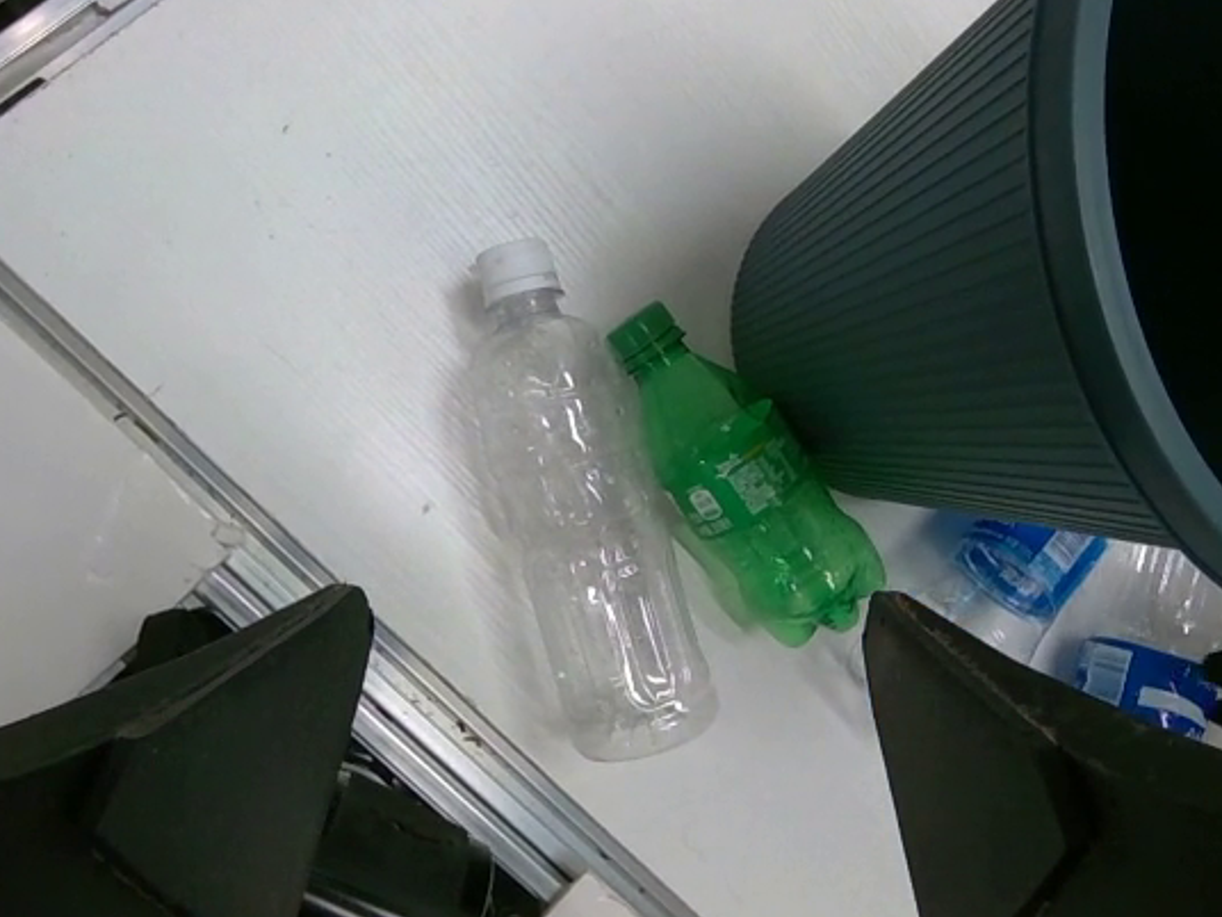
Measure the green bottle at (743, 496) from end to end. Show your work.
True size ≈ 15.7 cm
Edge pixels: (622, 326), (836, 627)
Size in pixels = √((836 − 622)² + (627 − 326)²) = 369 px
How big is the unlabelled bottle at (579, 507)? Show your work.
True size ≈ 20.6 cm
Edge pixels: (507, 244), (647, 754)
Size in pixels = √((647 − 507)² + (754 − 244)²) = 529 px
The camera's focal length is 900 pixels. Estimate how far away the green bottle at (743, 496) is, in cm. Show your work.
Distance from the camera = focal length × true size / size in pixels = 900 × 15.7 / 369 = 38.3 cm
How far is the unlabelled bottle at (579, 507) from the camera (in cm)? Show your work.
Distance from the camera = focal length × true size / size in pixels = 900 × 20.6 / 529 = 35.0 cm
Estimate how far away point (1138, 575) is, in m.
0.496
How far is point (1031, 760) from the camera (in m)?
0.086
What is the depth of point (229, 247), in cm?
35.5
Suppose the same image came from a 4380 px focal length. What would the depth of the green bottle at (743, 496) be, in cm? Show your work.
Distance from the camera = focal length × true size / size in pixels = 4380 × 15.7 / 369 = 186.4 cm
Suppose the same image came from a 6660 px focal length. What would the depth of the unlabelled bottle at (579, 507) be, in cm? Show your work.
Distance from the camera = focal length × true size / size in pixels = 6660 × 20.6 / 529 = 259.3 cm
